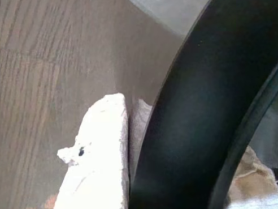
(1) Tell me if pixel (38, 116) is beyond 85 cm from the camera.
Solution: no
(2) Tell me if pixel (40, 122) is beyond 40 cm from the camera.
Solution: yes
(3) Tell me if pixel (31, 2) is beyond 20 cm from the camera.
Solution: yes
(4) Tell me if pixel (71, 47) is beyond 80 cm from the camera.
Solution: no
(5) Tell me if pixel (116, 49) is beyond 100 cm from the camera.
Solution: no
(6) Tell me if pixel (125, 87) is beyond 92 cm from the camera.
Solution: no
